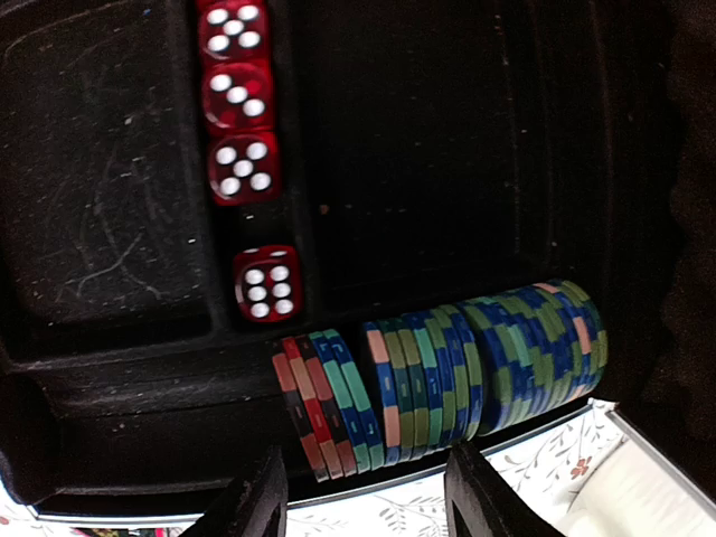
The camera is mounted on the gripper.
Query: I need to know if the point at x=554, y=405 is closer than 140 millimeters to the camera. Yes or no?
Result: Yes.
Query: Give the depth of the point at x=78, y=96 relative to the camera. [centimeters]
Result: 7.6 centimeters.
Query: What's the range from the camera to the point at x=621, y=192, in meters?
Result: 0.085 meters.
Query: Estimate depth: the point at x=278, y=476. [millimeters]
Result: 87 millimeters.
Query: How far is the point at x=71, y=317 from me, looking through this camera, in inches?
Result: 3.6 inches.
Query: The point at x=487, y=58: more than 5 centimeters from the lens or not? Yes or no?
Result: Yes.
